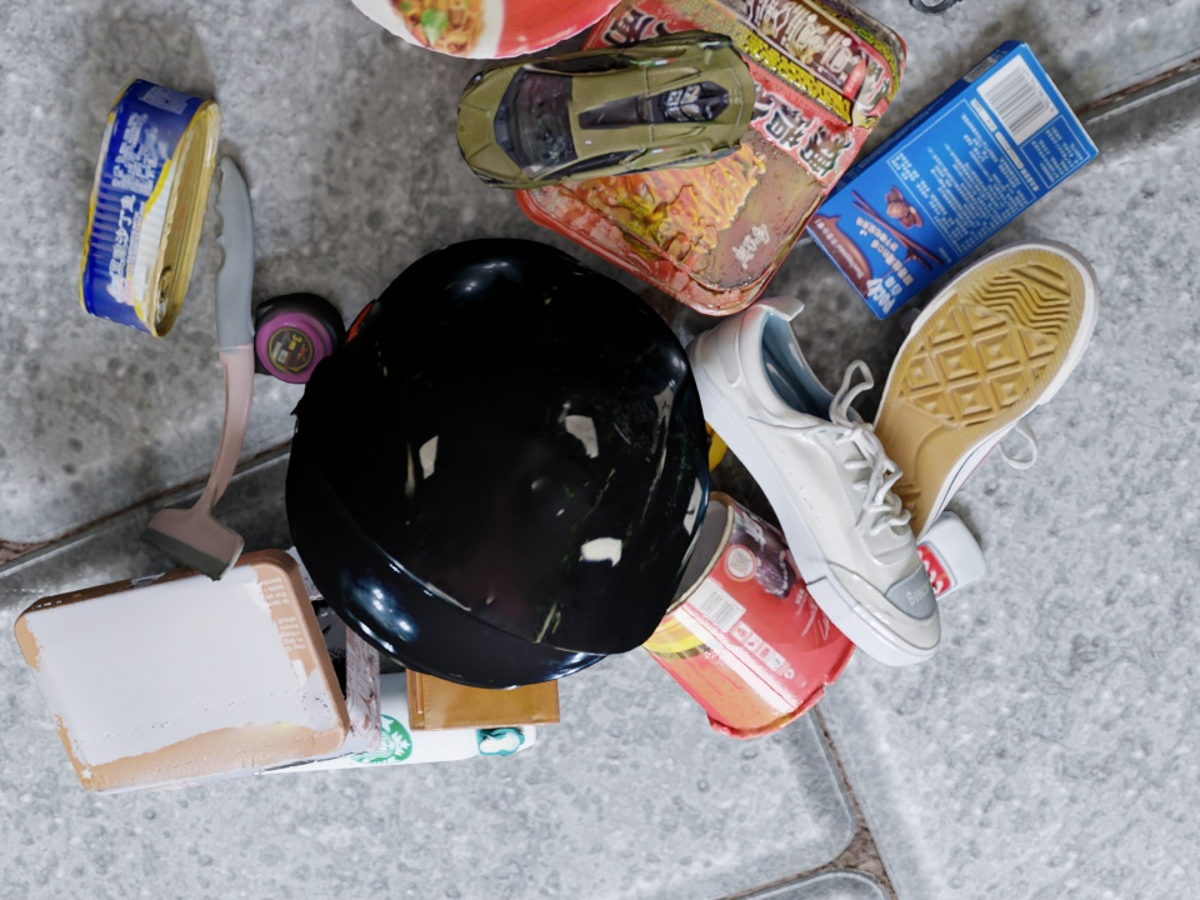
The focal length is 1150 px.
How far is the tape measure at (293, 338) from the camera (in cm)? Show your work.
Opposite edges: (254, 336), (344, 336)
Real size ≈ 5.8 cm
Size in the image = 344 - 254 = 90 px
Distance = focal length * real size / size in the image = 1150 * 5.8 / 90 = 74.1 cm
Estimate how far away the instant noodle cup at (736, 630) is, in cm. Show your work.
Opposite edges: (709, 498), (849, 659)
Real size ≈ 13.9 cm
Size in the image = sqrt((849 - 709)^2 + (659 - 498)^2) = 213 px
Distance = focal length * real size / size in the image = 1150 * 13.9 / 213 = 75.0 cm
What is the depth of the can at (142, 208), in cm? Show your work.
Opposite edges: (175, 90), (119, 324)
Real size ≈ 14.4 cm
Size in the image = sqrt((175 - 119)^2 + (324 - 90)^2) = 241 px
Distance = focal length * real size / size in the image = 1150 * 14.4 / 241 = 68.7 cm
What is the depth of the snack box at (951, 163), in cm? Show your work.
Opposite edges: (834, 264), (1058, 89)
Real size ≈ 17.3 cm
Size in the image = sqrt((1058 - 834)^2 + (264 - 89)^2) = 284 px
Distance = focal length * real size / size in the image = 1150 * 17.3 / 284 = 70.1 cm
